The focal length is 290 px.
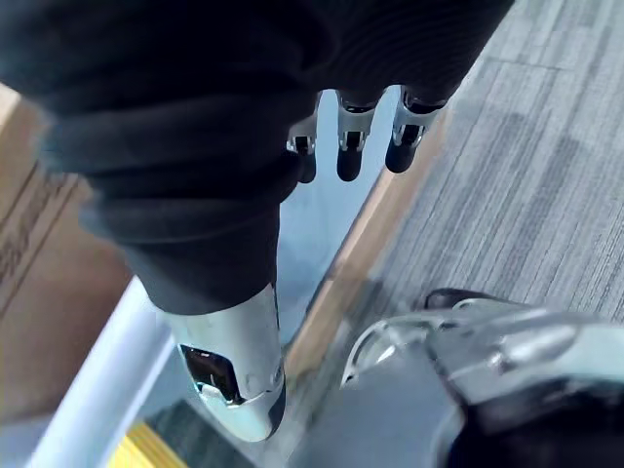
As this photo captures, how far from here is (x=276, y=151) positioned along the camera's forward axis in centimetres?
5.8

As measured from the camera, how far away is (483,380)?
0.084 meters

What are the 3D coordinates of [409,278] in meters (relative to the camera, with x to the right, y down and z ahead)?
(0.204, 0.063, 0.565)

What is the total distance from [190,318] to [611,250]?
0.667 meters

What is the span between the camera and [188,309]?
0.218ft

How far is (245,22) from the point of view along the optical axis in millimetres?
46

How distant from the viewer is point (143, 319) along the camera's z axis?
0.118 meters

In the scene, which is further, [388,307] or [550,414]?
[388,307]

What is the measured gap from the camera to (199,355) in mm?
72

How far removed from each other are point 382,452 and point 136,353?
0.098m

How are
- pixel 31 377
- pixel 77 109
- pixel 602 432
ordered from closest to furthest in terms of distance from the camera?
pixel 77 109 → pixel 602 432 → pixel 31 377

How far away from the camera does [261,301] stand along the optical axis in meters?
0.074

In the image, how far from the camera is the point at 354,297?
0.592m

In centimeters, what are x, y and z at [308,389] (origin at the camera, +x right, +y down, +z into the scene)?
(1.0, 28.7, 58.5)

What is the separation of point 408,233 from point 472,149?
0.208m

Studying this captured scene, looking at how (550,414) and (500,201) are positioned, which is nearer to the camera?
(550,414)

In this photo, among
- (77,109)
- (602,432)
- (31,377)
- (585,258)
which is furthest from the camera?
(585,258)

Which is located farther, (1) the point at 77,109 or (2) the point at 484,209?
(2) the point at 484,209

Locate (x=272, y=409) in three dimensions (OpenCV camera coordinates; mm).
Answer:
(-10, 52, 94)

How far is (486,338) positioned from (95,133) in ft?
0.392

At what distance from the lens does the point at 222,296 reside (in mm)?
67

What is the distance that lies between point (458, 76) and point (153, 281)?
0.097 m

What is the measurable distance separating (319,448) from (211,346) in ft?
0.341
